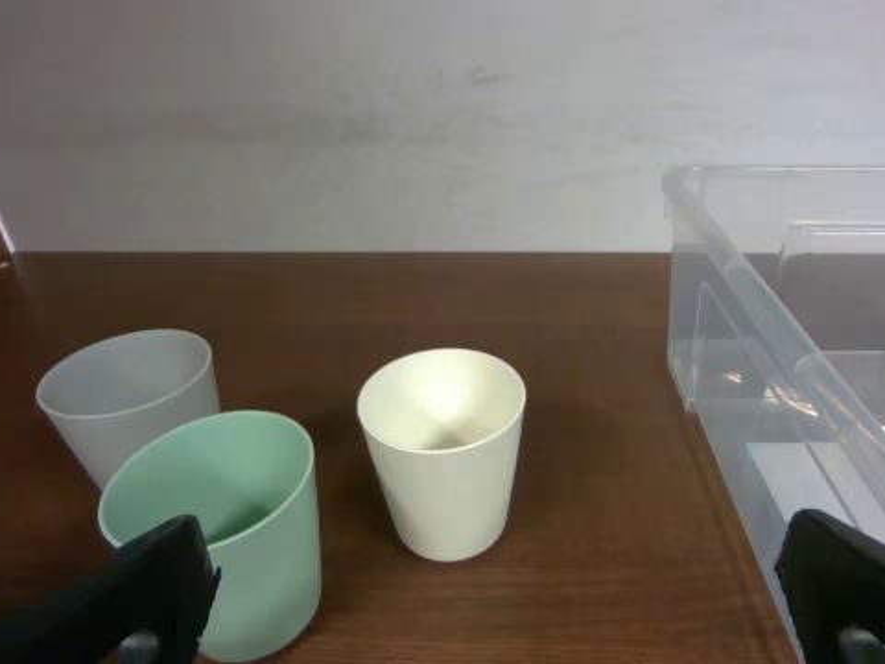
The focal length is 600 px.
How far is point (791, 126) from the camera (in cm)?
56.1
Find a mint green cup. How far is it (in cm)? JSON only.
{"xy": [225, 471], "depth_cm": 27.0}
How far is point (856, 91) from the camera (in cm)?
54.2
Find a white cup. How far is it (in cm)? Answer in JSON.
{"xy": [441, 399], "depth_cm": 31.5}
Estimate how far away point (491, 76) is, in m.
0.55
